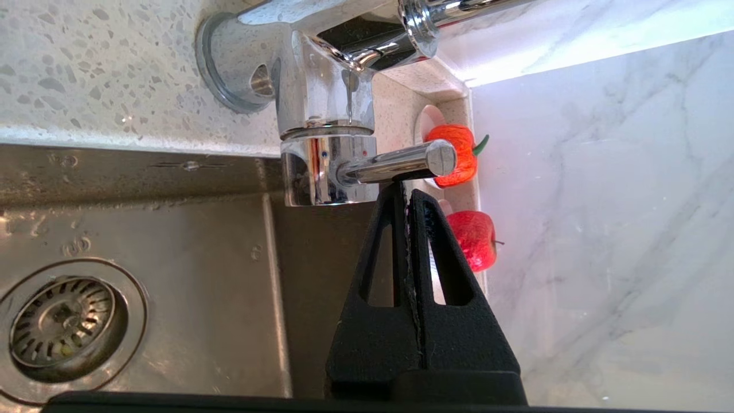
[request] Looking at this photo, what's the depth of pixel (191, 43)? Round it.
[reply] 0.21 m
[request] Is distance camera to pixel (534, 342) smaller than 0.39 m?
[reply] No
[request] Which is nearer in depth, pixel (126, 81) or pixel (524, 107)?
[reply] Pixel (126, 81)
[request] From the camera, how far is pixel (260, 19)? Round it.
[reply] 0.20 m
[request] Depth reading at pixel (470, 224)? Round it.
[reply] 0.46 m
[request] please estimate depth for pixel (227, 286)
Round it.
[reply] 0.47 m
